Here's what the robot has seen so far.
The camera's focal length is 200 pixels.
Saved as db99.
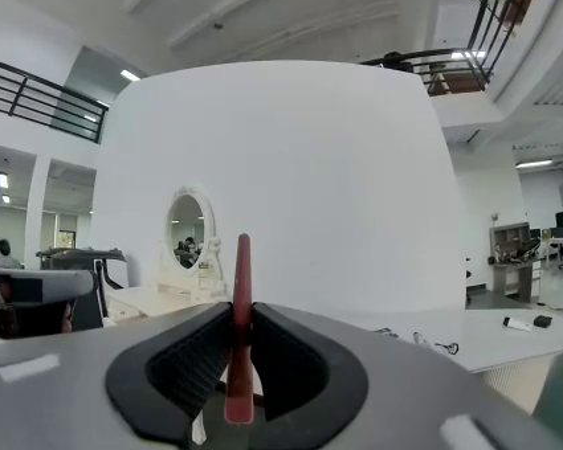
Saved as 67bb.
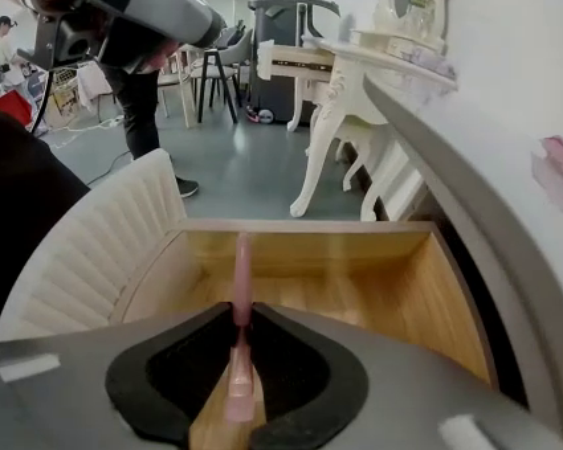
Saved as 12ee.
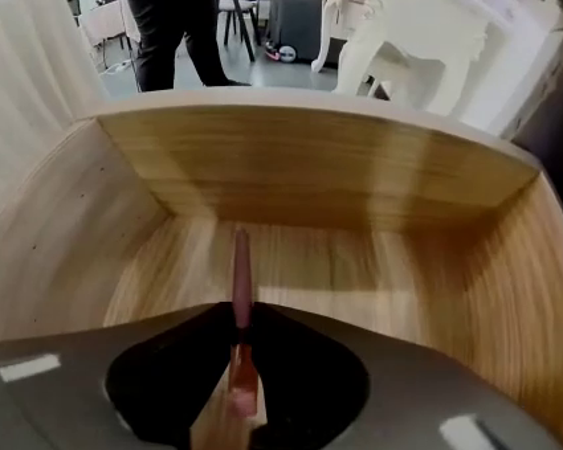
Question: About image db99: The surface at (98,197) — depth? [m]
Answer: about 2.12 m

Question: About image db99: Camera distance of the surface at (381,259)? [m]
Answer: about 0.98 m

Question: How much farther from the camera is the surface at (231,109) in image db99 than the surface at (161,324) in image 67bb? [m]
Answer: 1.29 m

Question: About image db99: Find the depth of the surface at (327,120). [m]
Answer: about 1.10 m

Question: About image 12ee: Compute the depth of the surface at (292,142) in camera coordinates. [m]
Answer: about 0.08 m

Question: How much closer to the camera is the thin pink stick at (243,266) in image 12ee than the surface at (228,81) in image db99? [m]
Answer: 1.27 m

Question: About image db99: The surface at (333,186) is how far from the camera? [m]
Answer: about 1.08 m

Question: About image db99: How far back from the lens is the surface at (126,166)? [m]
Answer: about 1.86 m

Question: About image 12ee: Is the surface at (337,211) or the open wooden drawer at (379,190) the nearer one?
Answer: the open wooden drawer at (379,190)

